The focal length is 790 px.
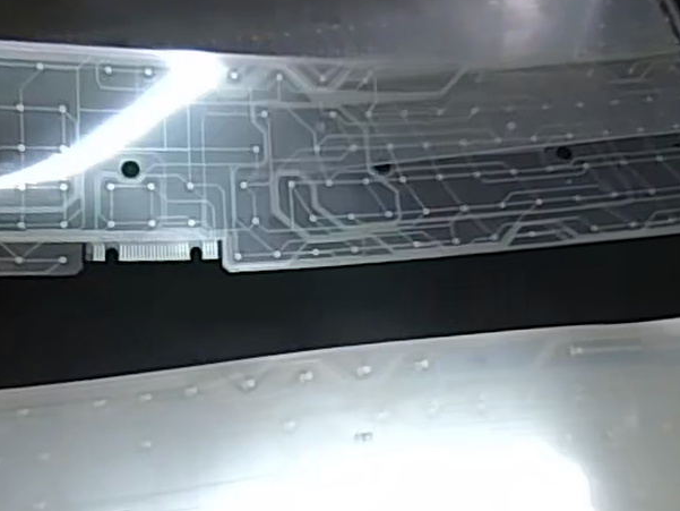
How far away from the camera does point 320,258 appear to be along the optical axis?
38.1 cm

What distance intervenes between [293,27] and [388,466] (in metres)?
0.279

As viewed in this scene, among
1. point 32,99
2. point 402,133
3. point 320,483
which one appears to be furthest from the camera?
point 402,133

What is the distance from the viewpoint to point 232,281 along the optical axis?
375 mm

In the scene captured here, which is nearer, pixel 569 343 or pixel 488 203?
pixel 569 343

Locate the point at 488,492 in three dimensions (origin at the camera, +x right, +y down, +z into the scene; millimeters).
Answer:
(53, 85, 281)

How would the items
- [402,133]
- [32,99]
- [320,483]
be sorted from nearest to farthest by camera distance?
[320,483]
[32,99]
[402,133]

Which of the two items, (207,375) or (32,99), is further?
(32,99)

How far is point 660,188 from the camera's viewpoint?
1.302 ft

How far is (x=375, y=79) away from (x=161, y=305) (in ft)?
0.530

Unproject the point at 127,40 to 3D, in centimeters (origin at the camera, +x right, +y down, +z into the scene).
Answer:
(-12.5, -12.5, 46.1)

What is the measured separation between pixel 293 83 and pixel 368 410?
18.7cm

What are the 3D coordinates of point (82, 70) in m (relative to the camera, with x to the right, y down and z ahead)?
(-0.124, -0.088, 0.377)

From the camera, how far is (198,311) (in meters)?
0.374

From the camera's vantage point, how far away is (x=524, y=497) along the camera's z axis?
28.0 cm

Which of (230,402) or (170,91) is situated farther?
(170,91)

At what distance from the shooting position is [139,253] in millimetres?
371

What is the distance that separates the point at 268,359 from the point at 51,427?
89mm

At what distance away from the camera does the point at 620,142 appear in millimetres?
412

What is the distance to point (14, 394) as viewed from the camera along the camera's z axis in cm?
31.4

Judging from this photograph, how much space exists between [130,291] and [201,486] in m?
0.114

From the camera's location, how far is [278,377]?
307 millimetres

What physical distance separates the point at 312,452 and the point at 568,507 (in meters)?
0.094
